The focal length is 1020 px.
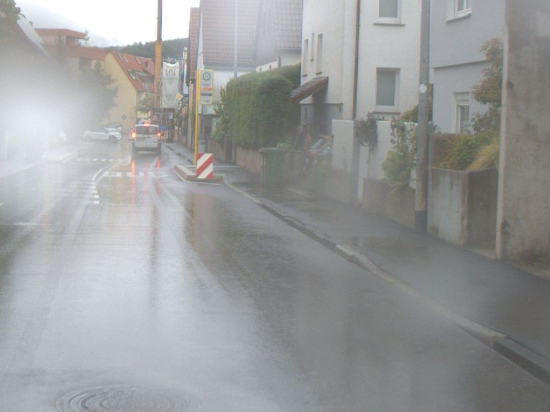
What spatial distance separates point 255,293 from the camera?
1246 inches

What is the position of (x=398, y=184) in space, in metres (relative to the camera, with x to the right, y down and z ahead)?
(1.90, -0.34, 16.17)

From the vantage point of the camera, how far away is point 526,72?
11.9m

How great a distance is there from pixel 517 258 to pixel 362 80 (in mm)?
20597

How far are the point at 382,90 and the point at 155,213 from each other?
800cm

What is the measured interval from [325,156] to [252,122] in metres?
12.1

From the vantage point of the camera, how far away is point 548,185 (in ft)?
39.4

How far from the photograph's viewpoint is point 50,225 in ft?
158

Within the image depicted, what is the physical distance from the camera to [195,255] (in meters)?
31.7

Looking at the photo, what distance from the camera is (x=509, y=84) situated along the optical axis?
11.9 meters

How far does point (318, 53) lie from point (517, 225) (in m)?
25.2

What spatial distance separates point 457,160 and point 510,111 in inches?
103

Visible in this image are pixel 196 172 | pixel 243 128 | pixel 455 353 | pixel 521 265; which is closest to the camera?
pixel 455 353

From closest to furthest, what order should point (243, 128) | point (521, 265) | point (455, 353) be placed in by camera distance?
point (455, 353)
point (521, 265)
point (243, 128)

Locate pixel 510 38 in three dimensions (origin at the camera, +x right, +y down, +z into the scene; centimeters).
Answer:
(267, -183, 1190)

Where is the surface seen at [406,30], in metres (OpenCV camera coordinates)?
(4.08, -5.22, 32.20)

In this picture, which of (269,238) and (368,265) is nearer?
(368,265)

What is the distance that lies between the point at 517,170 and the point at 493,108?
18.4ft

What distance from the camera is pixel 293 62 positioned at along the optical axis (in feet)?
155

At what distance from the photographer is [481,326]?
8.31 m

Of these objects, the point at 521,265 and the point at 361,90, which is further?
the point at 361,90

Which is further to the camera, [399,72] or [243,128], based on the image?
[243,128]

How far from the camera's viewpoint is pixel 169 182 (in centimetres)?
3169
